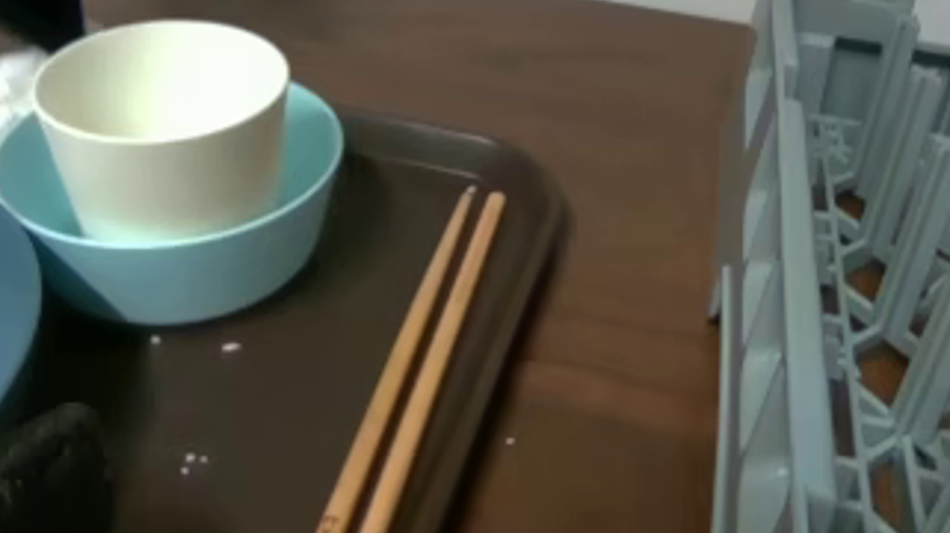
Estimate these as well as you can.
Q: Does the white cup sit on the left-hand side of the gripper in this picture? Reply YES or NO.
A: YES
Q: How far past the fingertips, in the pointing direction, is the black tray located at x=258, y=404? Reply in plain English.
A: 17.0 centimeters.
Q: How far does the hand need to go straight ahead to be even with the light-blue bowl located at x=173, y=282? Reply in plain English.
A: Something like 18.3 centimeters.
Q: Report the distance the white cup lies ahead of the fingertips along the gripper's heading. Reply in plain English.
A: The white cup: 23.1 centimeters.
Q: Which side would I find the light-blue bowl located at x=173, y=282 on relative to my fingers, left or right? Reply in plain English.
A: Pretty sure it's left.
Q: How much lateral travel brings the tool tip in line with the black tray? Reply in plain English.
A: Approximately 10.0 centimeters left.
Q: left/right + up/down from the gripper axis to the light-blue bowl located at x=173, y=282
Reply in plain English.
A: You'd move 12.6 centimeters left and 9.8 centimeters down.
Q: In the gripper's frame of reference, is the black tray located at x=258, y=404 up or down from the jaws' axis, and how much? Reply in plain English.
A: Go 13.5 centimeters down.
